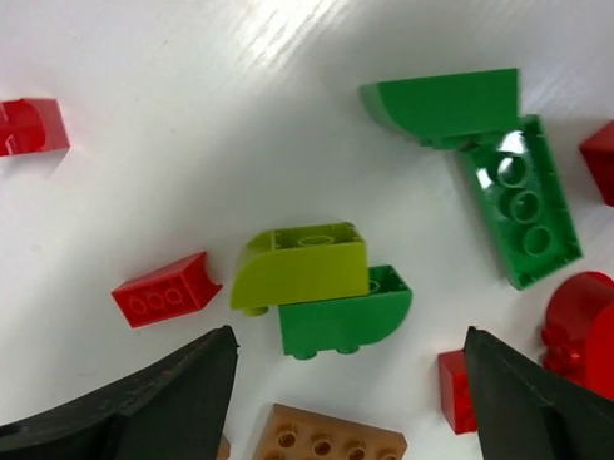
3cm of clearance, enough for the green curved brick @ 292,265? nope
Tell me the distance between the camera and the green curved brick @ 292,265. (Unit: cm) approximately 16.4cm
